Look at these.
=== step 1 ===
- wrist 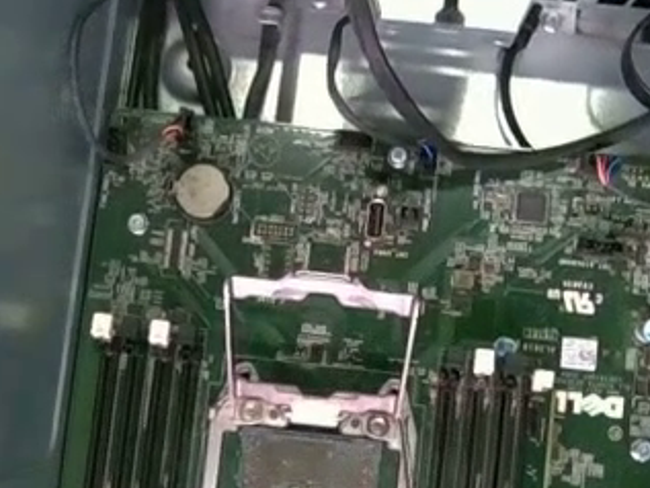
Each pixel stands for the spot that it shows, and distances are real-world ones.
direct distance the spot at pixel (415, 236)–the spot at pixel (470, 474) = 89 mm.
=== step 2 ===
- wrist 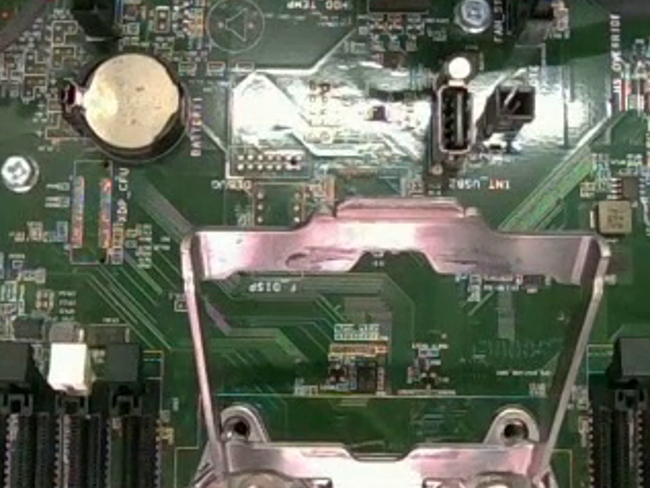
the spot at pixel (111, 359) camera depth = 149 mm.
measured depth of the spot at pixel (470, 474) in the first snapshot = 288 mm.
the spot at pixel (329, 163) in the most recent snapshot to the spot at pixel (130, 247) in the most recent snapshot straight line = 45 mm.
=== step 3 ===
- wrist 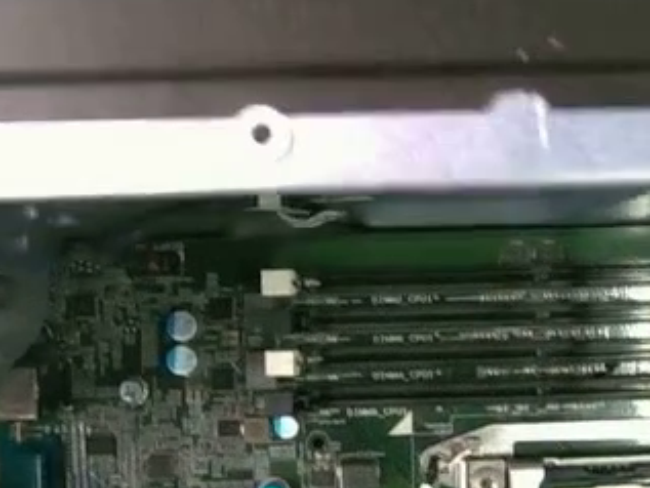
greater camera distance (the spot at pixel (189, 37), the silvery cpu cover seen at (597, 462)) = The silvery cpu cover seen at (597, 462).
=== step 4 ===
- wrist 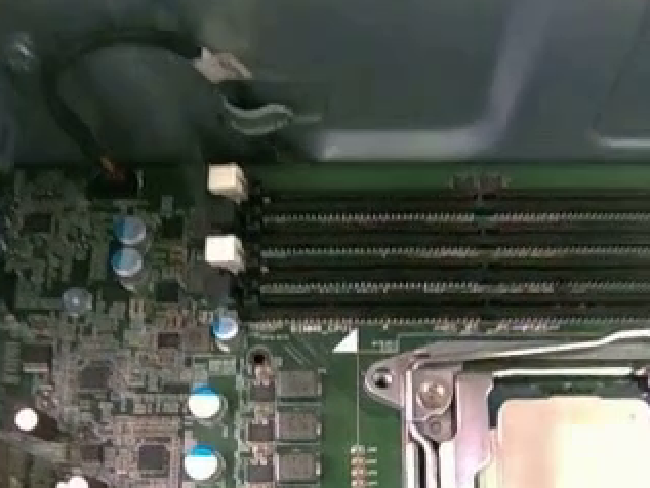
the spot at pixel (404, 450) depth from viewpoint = 200 mm.
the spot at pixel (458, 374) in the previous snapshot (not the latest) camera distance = 218 mm.
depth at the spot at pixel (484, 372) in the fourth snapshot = 205 mm.
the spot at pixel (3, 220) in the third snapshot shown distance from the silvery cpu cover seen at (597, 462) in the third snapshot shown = 158 mm.
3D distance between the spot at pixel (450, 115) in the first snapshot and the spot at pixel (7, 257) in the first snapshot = 176 mm.
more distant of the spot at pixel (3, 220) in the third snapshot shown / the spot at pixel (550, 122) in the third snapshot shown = The spot at pixel (3, 220) in the third snapshot shown.
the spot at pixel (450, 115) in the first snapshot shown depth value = 328 mm.
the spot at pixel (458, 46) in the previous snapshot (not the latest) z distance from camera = 72 mm.
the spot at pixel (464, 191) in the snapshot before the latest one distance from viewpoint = 74 mm.
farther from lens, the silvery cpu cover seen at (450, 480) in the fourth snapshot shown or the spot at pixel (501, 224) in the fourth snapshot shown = The spot at pixel (501, 224) in the fourth snapshot shown.
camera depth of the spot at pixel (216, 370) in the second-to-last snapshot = 218 mm.
